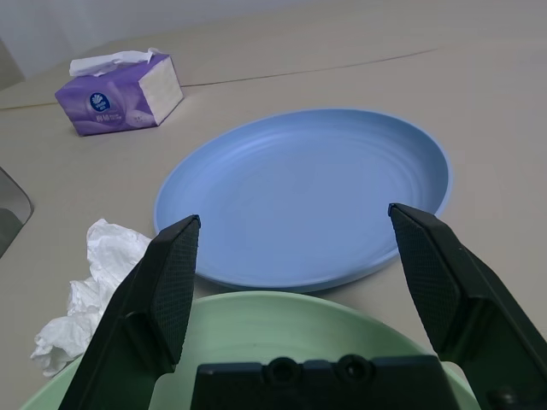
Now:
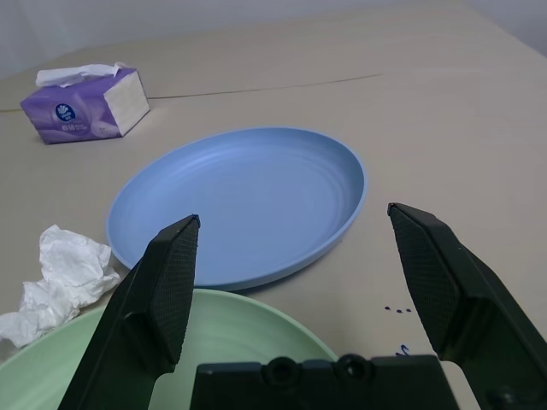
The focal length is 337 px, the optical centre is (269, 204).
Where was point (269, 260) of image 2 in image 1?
[340, 256]
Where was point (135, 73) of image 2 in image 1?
[168, 60]
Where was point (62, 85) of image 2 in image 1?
[96, 74]
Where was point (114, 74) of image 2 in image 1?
[147, 60]
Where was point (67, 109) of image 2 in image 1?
[102, 99]
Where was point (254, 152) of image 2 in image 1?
[305, 137]
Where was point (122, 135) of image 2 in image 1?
[158, 124]
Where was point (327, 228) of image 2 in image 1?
hidden
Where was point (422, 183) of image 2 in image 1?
[508, 167]
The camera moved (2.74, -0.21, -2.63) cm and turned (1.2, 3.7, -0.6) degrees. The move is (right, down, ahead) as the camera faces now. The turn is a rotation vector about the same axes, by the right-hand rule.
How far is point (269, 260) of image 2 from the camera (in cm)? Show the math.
Same point in image 1: (340, 256)
Lens distortion: small
Without the rotation = (340, 256) rotated by (-1.2, -3.7, 0.6) degrees = (317, 263)
Disparity in x = 317 - 269 = 48 px
Pixels from centre = 317 - 269 = 48 px
Depth = (focal length * move right - pixels from centre * move ahead) / disparity = (337 * 2.74 - 48 * (-2.63)) / 48 = (923.38 - (-126.24)) / 48 = 1049.62 / 48 = 21.9 cm
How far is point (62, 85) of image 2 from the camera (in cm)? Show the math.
Same point in image 1: (96, 74)
Lens distortion: small
Without the rotation = (96, 74) rotated by (-1.2, -3.7, 0.6) degrees = (70, 76)
Disparity in y = 76 - 85 = -9 px, too small to triangulate
Depth ~ 43.4 cm
